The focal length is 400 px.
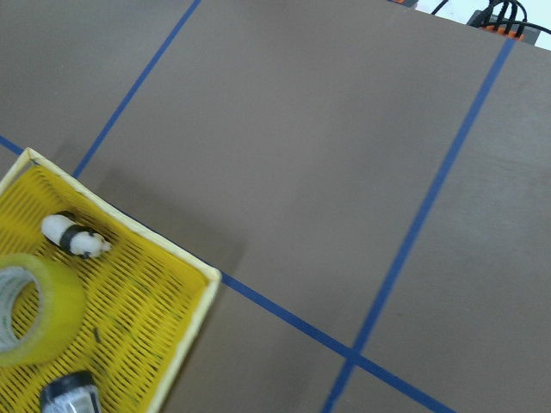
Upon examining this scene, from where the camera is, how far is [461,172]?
0.420 metres

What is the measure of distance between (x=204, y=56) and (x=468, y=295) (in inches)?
16.98

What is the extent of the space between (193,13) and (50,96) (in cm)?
23.7

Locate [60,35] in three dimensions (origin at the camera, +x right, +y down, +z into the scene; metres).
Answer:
(-0.328, -0.259, 0.603)

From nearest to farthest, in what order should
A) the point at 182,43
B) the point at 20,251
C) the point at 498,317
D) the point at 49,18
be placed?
the point at 498,317 < the point at 20,251 < the point at 182,43 < the point at 49,18

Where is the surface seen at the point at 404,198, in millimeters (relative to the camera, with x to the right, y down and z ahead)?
(136, -7, 421)

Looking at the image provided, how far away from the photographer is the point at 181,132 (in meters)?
0.504

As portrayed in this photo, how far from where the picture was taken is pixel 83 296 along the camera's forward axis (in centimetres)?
44.7

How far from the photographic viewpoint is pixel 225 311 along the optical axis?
16.47 inches

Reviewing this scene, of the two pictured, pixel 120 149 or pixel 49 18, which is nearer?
pixel 120 149

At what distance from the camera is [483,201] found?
1.329 ft

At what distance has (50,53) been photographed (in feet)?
1.954

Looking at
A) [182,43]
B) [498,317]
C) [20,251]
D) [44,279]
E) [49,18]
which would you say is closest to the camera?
[498,317]

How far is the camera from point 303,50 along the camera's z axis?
1.667 ft

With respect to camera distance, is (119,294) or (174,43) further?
(174,43)

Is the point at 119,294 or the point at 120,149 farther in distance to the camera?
the point at 120,149

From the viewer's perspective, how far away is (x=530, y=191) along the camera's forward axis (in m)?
0.399

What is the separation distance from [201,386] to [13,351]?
196mm

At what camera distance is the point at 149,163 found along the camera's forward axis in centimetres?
49.8

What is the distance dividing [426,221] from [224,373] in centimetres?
25.7

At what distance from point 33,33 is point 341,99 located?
1.640ft

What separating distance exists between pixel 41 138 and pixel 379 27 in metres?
0.472

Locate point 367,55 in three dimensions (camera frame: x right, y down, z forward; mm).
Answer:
(112, -184, 488)
